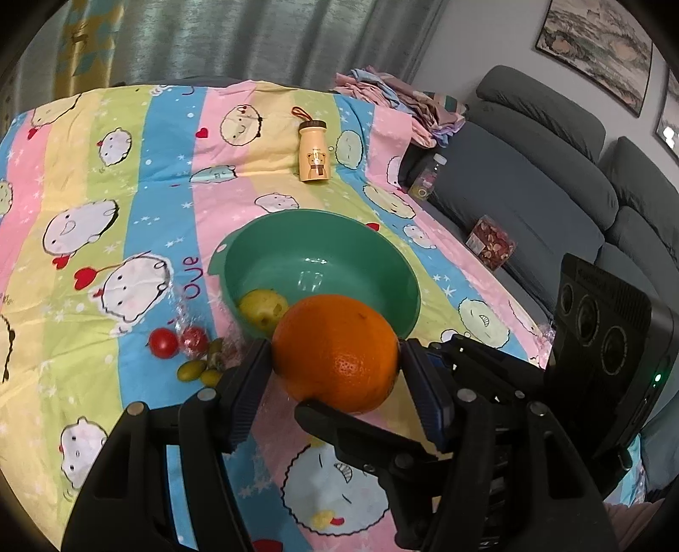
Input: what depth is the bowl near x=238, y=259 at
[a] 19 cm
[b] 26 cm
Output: [b] 26 cm
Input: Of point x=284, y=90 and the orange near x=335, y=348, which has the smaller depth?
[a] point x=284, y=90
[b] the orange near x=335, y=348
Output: [b] the orange near x=335, y=348
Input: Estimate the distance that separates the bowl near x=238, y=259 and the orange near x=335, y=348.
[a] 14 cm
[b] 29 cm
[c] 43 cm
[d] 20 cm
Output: [d] 20 cm
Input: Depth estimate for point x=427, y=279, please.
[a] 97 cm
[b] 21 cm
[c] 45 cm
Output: [c] 45 cm
